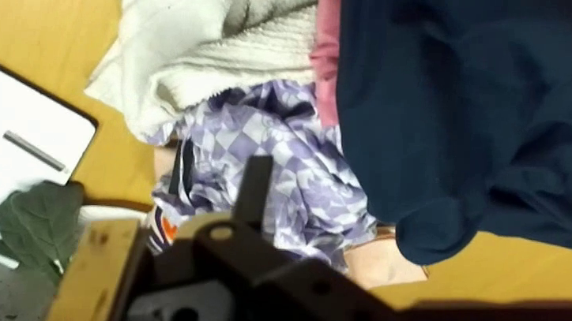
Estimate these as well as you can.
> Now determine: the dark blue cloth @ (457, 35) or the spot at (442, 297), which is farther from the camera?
the spot at (442, 297)
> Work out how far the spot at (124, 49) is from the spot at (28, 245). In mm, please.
296 millimetres
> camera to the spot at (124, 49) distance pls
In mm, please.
396 millimetres
